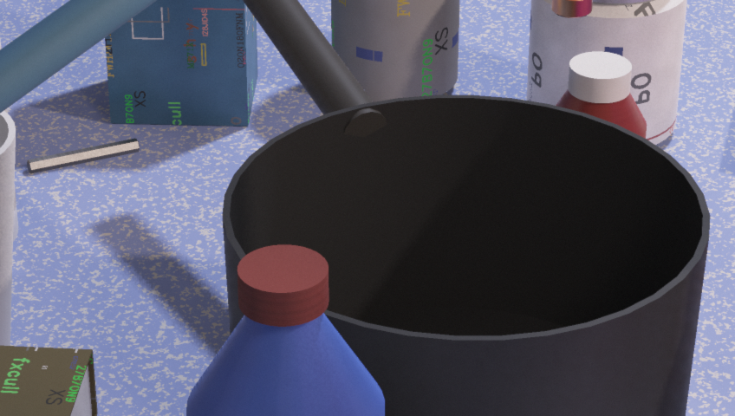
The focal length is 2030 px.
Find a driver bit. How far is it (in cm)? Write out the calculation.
Location: (82, 155)
Endpoints: (28, 166), (138, 144)
Apparent size = √((138 − 28)² + (166 − 144)²) = 112 px
Physical size ≈ 6.2 cm
Depth = focal length × physical size ÷ apparent size = 2030 × 6.2 ÷ 112 = 112.4 cm
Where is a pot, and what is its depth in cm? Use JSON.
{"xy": [480, 243], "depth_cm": 95.3}
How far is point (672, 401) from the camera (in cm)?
82.0
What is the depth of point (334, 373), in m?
0.671
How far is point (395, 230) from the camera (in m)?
0.946
